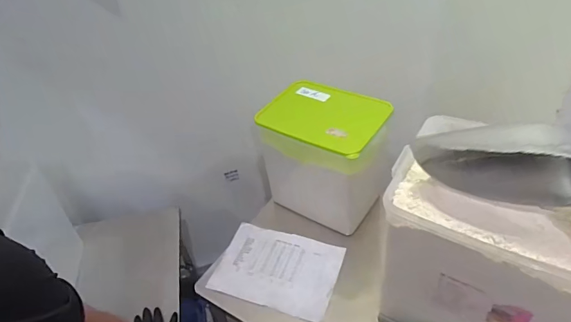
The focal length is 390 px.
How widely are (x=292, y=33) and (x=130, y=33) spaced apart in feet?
2.178

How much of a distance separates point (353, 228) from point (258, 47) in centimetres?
80.2

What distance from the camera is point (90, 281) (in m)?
1.077

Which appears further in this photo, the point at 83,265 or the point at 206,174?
the point at 206,174

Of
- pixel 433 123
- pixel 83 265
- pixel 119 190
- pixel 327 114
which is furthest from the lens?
pixel 119 190

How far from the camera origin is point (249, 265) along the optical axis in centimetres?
100.0

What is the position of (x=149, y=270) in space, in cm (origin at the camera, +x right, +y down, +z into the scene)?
(-37.8, 30.5, 109.3)

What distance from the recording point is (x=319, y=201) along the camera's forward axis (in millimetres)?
1067

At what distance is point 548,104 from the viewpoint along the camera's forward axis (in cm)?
131.6

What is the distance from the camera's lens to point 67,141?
3.458ft

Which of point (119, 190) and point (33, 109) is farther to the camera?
point (119, 190)

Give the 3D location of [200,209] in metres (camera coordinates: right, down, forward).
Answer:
(-0.288, 0.165, 1.339)

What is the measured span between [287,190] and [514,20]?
1124mm

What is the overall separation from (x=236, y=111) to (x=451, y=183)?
3.220 feet

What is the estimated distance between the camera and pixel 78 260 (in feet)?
3.452

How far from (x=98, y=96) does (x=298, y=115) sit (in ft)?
1.932

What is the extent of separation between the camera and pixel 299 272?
97.4cm

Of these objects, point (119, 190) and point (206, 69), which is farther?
point (206, 69)

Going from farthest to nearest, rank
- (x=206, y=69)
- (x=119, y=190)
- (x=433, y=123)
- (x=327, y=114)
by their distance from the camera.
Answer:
(x=206, y=69), (x=119, y=190), (x=327, y=114), (x=433, y=123)

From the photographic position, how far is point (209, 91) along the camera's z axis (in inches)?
53.50

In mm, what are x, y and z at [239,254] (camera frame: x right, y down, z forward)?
(-119, 240, 1016)

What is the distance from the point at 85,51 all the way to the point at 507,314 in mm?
1133

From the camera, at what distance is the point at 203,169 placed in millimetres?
1346
